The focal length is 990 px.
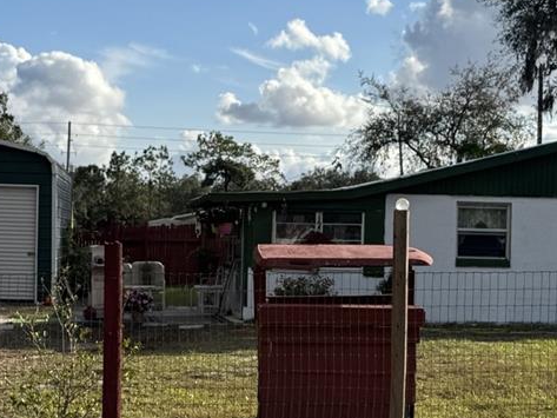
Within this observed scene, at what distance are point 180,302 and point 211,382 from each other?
13.0 meters

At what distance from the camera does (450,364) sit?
39.6 feet

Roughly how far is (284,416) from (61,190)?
51.0 ft

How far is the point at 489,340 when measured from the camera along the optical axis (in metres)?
15.0

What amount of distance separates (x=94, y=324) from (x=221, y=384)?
6.59 m

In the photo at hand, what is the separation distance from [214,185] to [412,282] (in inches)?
1814

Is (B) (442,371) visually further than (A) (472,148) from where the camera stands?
No

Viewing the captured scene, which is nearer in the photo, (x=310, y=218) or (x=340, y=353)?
(x=340, y=353)

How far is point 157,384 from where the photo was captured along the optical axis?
33.5 ft

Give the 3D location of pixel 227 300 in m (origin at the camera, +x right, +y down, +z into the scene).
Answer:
(-0.99, 1.80, 19.28)

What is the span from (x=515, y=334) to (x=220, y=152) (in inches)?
1642

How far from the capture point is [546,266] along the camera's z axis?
1856 centimetres

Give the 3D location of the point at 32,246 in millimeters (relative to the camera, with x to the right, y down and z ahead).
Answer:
(-5023, 775, 20184)

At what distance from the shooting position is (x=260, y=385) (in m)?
7.41

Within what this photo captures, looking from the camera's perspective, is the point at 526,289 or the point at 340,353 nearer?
the point at 340,353

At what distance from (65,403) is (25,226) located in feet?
49.4

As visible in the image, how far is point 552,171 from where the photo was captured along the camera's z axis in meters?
18.5

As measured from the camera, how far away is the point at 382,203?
18.0 metres

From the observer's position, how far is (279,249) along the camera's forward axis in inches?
338

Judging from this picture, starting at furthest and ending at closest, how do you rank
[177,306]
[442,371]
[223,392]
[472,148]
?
1. [472,148]
2. [177,306]
3. [442,371]
4. [223,392]

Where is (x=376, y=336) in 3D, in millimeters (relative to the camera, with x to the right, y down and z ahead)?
(723, 943, 7310)

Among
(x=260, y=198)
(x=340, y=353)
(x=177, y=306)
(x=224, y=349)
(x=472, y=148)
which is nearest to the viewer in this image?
(x=340, y=353)

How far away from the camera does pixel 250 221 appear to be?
17918mm
